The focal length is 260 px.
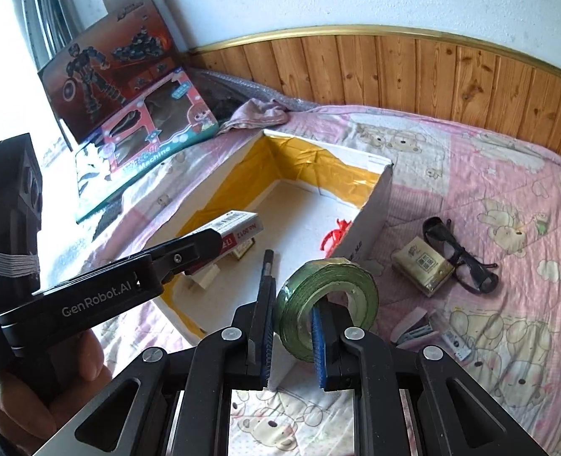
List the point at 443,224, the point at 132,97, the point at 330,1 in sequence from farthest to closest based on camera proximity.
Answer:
the point at 132,97 → the point at 330,1 → the point at 443,224

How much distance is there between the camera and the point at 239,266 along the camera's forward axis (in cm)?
40.3

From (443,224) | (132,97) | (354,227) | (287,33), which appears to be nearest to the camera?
(354,227)

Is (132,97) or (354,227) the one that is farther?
(132,97)

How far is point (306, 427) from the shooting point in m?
0.24

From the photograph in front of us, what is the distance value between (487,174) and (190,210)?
0.55m

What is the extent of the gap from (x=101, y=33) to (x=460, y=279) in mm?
1049

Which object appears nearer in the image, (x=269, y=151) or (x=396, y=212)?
(x=396, y=212)

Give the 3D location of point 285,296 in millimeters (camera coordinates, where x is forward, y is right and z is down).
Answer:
(106, 2, 29)

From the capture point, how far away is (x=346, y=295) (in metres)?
0.11

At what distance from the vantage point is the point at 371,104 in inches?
22.31

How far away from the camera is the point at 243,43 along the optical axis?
0.58 metres

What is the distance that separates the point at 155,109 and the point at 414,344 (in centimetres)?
80.2

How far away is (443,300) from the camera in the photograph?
287 mm

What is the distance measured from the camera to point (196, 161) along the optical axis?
1.938ft

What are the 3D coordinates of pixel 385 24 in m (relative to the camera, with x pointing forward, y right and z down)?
(0.388, 0.221, -0.429)

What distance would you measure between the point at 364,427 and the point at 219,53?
848 millimetres

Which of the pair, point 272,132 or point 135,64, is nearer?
point 272,132

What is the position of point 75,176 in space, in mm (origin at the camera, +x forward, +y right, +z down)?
(597, -631, -148)

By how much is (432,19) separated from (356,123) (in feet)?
1.05

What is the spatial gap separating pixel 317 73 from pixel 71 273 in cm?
78.4

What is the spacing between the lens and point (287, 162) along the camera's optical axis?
436 mm

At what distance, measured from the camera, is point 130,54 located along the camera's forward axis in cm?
56.4
